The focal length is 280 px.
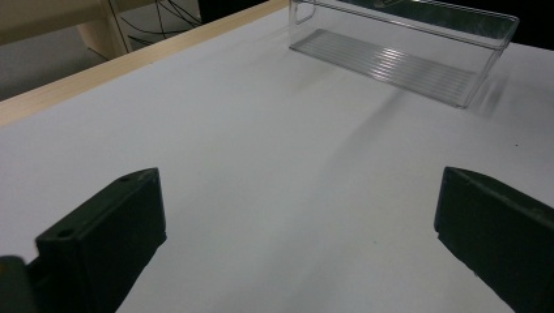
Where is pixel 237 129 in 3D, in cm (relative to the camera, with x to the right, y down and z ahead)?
(-4.2, -2.8, 29.5)

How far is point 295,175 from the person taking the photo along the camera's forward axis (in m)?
0.252

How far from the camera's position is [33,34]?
4.179 ft

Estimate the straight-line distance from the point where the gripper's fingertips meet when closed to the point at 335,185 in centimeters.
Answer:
13.9

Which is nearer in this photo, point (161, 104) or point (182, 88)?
point (161, 104)

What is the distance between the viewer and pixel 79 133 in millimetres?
285

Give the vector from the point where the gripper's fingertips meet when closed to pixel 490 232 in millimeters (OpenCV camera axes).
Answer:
(47, 13, -40)

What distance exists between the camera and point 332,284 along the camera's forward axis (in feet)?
0.610

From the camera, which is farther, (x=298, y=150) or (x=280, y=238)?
(x=298, y=150)

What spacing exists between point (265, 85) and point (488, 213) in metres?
0.310

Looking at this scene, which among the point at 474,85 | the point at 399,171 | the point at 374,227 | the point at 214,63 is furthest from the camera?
the point at 214,63

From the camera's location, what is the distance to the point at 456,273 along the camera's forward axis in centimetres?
19.3

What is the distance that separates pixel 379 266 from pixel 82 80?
1.431 ft

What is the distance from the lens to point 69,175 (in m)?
0.247

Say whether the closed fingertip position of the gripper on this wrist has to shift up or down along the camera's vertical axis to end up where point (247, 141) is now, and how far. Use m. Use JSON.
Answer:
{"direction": "up", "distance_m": 0.023}

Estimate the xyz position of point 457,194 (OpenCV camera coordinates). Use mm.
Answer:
(54, 11, 84)

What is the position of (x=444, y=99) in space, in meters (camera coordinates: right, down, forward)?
(0.198, -0.068, 0.333)

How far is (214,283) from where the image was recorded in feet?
0.606

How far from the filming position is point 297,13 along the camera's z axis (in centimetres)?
39.3

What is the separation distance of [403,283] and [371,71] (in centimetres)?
27.5

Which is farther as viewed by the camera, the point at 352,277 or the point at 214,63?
the point at 214,63

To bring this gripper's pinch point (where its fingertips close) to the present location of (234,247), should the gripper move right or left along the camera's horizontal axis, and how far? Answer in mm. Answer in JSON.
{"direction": "left", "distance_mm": 40}

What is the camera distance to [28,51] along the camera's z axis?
6.097 feet

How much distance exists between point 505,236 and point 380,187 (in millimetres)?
178

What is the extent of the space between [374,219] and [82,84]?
408 millimetres

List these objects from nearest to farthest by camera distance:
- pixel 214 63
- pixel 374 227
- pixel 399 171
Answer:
1. pixel 374 227
2. pixel 399 171
3. pixel 214 63
